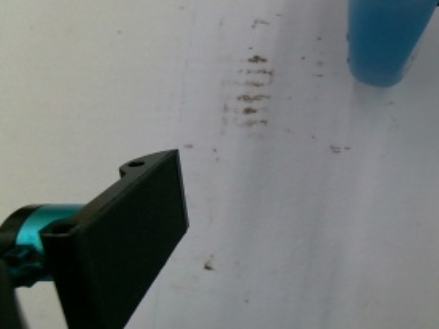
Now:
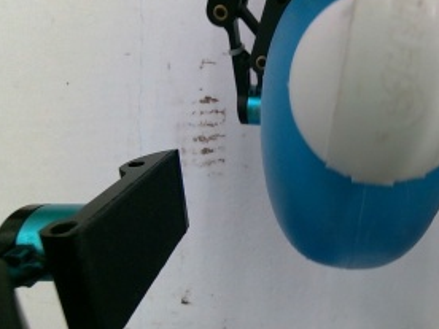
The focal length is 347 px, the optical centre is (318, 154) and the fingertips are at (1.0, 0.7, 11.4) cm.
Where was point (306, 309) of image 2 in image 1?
[335, 290]
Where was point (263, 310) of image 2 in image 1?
[289, 286]
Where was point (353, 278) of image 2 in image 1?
[387, 264]
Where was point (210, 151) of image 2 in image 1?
[253, 112]
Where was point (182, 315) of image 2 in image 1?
[203, 281]
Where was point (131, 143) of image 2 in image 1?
[174, 96]
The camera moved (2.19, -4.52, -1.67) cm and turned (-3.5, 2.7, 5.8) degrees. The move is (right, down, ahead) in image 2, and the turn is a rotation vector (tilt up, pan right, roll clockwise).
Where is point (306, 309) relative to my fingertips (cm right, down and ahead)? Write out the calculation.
In image 1: (335, 290)
Lens distortion: small
Corrected for the turn = (335, 290) rotated by (3.5, -2.7, -5.8) degrees = (331, 264)
Parallax in y = 264 - 309 = -45 px
Pixels from centre = 264 - 154 = 110 px
Depth = (focal length · move down - pixels from centre · move ahead) / parallax = (347 · (-4.52) - 110 · (-1.67)) / (-45) = (-1568.44 - (-183.7)) / (-45) = -1384.74 / (-45) = 30.8 cm
Right of the camera = (x - centre x) · depth / focal length = (306 - 318) · 30.8 / 347 = -1.1 cm
Down from the camera = (y - centre y) · depth / focal length = (309 - 154) · 30.8 / 347 = 13.8 cm
Offset = (right, down, depth) - fingertips = (-1.1, 13.8, 30.8) - (1.0, 0.7, 11.4) = (-2.1, 13.1, 19.4) cm
Between the fingers? no
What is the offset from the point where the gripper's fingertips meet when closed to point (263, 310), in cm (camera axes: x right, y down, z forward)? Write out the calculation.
In image 1: (289, 286)
Lens distortion: small
Corrected for the turn = (289, 286) rotated by (3.5, -2.7, -5.8) degrees = (286, 266)
Parallax in y = 266 - 310 = -44 px
Pixels from centre = 266 - 154 = 112 px
Depth = (focal length · move down - pixels from centre · move ahead) / parallax = (347 · (-4.52) - 112 · (-1.67)) / (-44) = (-1568.44 - (-187.04)) / (-44) = -1381.4 / (-44) = 31.4 cm
Right of the camera ≈ -5.0 cm
Down from the camera ≈ 14.3 cm
Offset = (right, down, depth) - fingertips = (-5.0, 14.3, 31.4) - (1.0, 0.7, 11.4) = (-6.0, 13.6, 20.0) cm
Between the fingers? no
